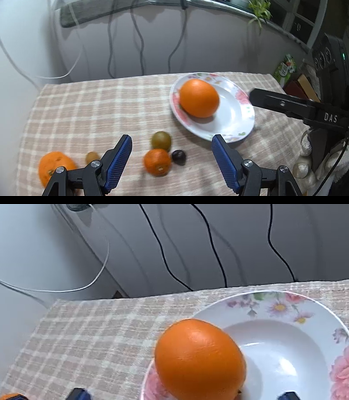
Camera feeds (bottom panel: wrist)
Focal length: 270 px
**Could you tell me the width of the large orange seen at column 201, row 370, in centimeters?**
7.4cm

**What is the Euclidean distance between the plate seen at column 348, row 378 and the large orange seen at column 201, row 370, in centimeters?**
Roughly 10.5cm.

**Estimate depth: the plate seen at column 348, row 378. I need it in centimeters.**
About 16.0cm.

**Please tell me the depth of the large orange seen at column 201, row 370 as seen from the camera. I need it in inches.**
7.4in, roughly.

